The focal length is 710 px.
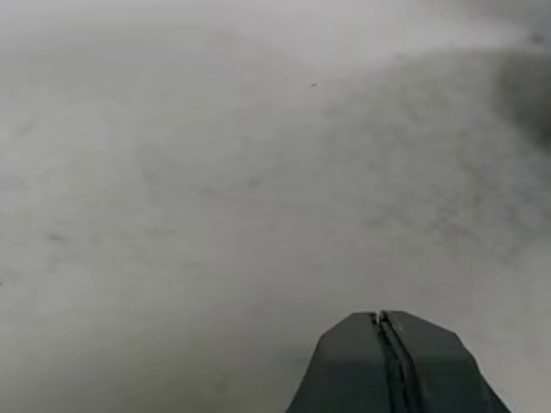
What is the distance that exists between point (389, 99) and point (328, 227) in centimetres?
5.7

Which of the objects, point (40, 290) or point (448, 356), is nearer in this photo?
point (448, 356)

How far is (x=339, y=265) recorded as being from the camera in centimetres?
14.7

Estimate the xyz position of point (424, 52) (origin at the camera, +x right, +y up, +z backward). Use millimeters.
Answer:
(46, 46, -216)

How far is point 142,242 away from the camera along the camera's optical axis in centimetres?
14.7

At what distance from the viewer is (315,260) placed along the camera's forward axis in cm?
14.7

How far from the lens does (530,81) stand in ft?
0.688

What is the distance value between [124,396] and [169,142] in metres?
0.074

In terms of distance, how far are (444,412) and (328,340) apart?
0.070ft

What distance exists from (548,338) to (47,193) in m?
0.109

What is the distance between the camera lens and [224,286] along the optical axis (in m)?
0.139

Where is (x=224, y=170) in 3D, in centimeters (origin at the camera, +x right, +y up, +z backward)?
(-1.2, 0.8, -16.8)

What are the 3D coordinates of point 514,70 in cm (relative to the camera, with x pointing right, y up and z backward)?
(7.3, 4.1, -21.4)

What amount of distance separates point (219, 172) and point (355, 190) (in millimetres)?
32

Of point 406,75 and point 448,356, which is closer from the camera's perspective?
point 448,356

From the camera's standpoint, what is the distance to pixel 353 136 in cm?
18.3

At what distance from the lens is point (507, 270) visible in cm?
14.9

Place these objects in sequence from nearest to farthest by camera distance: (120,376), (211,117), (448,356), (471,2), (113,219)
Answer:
(448,356) < (120,376) < (113,219) < (211,117) < (471,2)

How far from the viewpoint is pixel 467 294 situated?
0.143 meters

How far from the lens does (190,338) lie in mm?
128

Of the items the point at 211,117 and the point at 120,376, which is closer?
the point at 120,376

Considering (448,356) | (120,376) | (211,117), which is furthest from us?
(211,117)

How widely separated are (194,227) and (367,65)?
8.6cm
